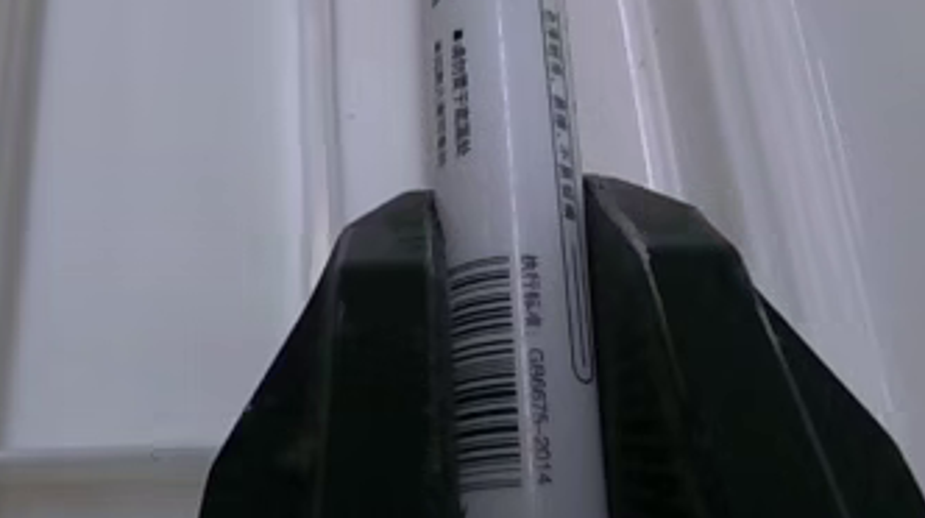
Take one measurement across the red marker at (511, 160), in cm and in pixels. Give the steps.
Actual span: about 1.2 cm
Edge pixels: (434, 165), (579, 156)
Span in the image = sqrt((579 - 434)^2 + (165 - 156)^2) = 145 px
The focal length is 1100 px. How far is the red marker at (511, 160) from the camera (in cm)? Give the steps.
Distance from the camera = focal length * actual span / span in the image = 1100 * 1.2 / 145 = 9.1 cm
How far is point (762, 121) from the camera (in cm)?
14.4
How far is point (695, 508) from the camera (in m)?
0.063
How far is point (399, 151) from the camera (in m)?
0.140
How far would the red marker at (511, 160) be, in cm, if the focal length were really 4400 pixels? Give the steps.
Distance from the camera = focal length * actual span / span in the image = 4400 * 1.2 / 145 = 36.4 cm
